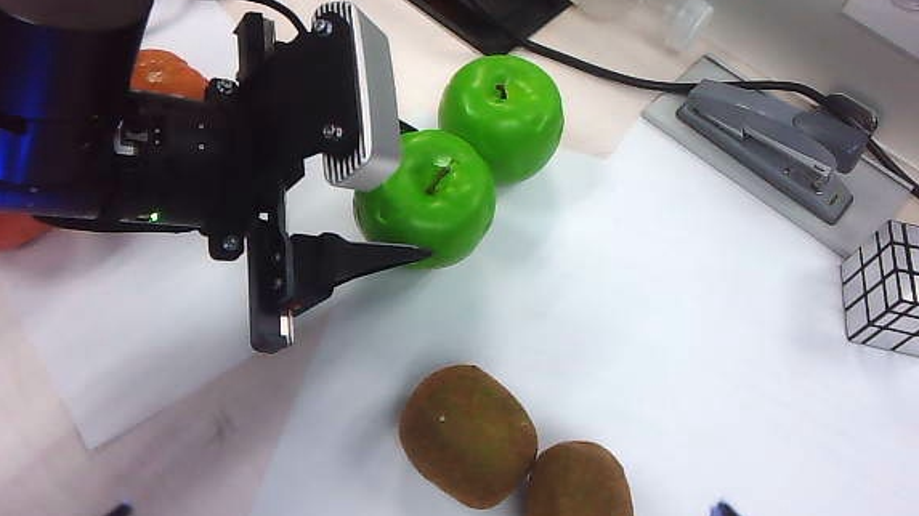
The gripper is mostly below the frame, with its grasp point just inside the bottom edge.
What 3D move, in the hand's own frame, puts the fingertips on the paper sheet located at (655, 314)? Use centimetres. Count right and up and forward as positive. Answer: +10.5, -20.4, +30.3
